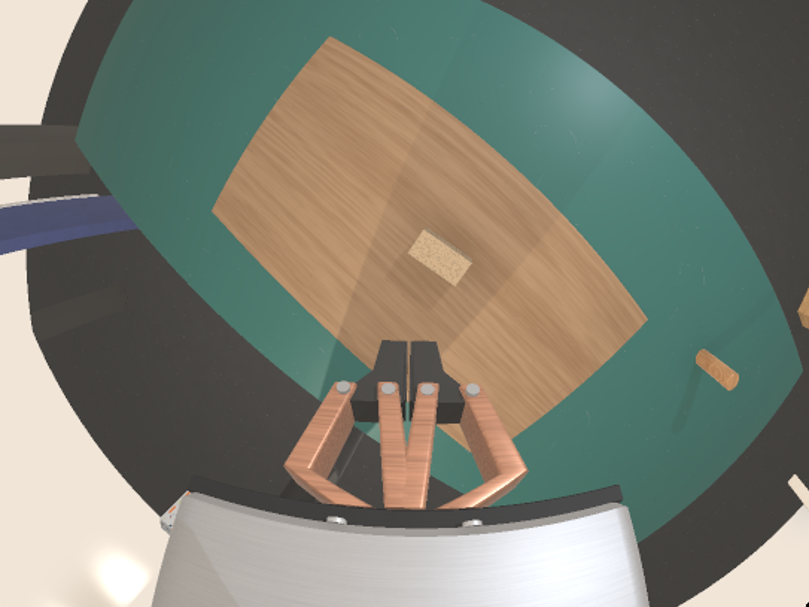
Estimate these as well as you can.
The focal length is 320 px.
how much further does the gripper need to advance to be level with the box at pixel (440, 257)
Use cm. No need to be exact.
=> 20 cm
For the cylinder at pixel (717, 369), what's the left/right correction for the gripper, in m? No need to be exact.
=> right 0.41 m
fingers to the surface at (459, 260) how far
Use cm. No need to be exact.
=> 22 cm
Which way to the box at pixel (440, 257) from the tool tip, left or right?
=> right
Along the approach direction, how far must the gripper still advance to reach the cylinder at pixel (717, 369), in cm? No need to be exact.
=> 8 cm
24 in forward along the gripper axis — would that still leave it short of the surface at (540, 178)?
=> no
